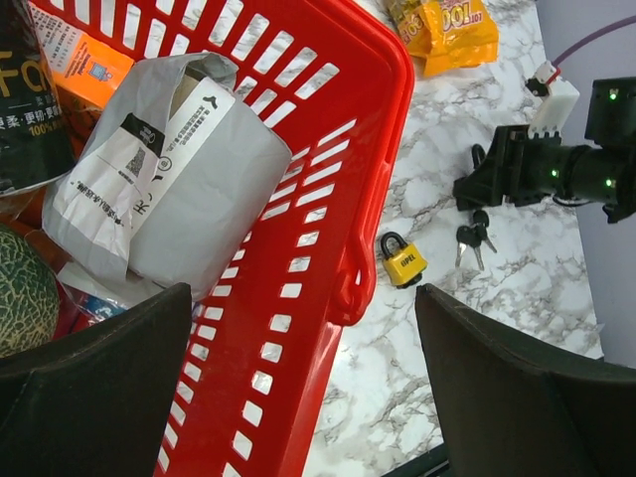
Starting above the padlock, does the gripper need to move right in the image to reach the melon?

no

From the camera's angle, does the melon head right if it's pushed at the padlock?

yes

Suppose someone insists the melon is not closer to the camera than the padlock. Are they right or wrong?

wrong

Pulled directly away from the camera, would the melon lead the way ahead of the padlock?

no

